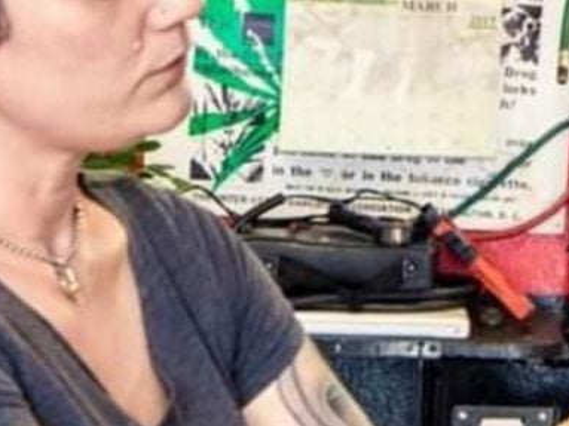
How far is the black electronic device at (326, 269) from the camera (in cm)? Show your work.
Opposite edges: (250, 246), (433, 250)
Real size ≈ 24.5 cm
Size in pixels = √((433 - 250)² + (250 - 246)²) = 183 px
Focal length ≈ 2020 px
Depth = focal length · real size / size in pixels = 2020 · 24.5 / 183 = 270.4 cm
